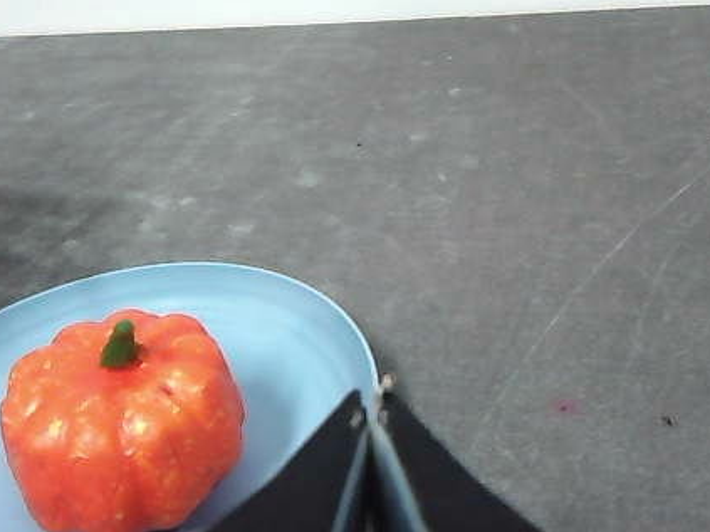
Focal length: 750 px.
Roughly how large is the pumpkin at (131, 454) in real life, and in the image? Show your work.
Physical size ≈ 7.5 cm
Endpoints: (94, 323), (153, 531)
Size in pixels = √((153 − 94)² + (531 − 323)²) = 216 px
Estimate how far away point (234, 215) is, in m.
0.443
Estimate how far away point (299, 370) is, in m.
0.316
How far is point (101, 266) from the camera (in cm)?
41.0
